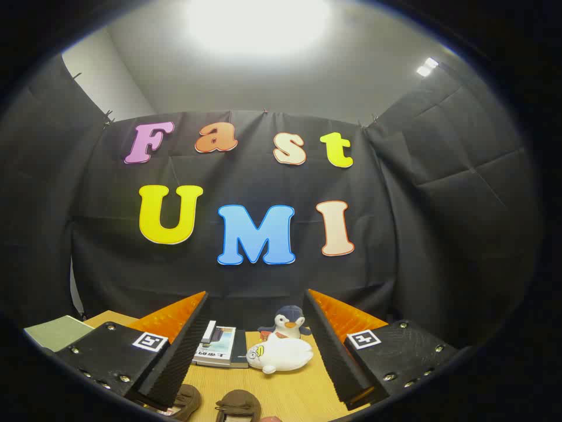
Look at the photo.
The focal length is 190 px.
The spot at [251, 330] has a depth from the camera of 29.3 inches.
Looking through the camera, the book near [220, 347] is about 17.2 inches away.
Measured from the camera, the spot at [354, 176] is 41.4 inches away.
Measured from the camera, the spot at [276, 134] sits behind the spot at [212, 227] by 7.9 inches.
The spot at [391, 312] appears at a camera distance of 29.5 inches.
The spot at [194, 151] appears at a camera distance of 37.2 inches.
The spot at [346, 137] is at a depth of 45.3 inches.
